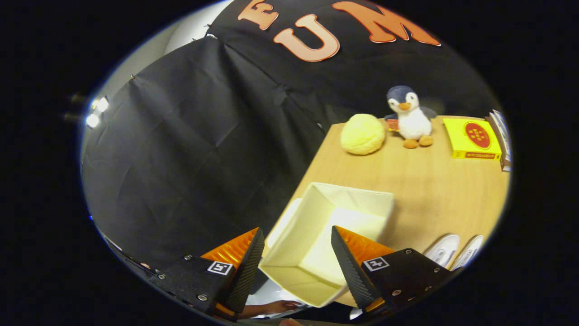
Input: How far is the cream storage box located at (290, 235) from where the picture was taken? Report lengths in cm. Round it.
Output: 29 centimetres.
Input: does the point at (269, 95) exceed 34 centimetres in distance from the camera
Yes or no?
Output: Yes.
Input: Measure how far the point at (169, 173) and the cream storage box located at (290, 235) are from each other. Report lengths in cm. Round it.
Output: 72 centimetres.
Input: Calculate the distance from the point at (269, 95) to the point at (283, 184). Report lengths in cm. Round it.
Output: 68 centimetres.
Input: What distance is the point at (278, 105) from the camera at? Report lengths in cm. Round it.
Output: 88 centimetres.
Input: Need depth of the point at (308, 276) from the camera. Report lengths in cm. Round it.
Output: 27 centimetres.
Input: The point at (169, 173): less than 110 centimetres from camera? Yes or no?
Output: Yes.
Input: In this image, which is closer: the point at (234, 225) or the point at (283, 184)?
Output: The point at (234, 225).
